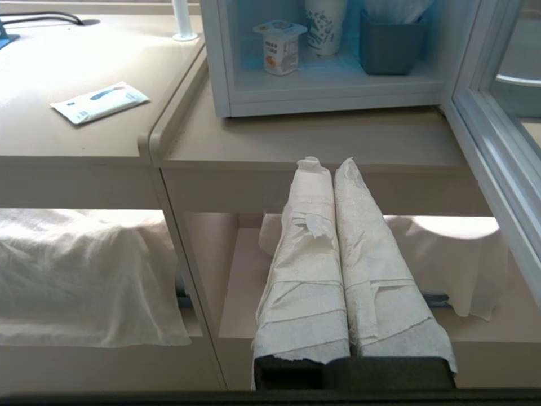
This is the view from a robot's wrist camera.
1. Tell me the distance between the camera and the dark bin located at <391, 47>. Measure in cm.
51.1
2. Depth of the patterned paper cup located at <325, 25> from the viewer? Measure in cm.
57.2
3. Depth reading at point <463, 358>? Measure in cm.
84.0
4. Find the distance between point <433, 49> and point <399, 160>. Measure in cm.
20.0
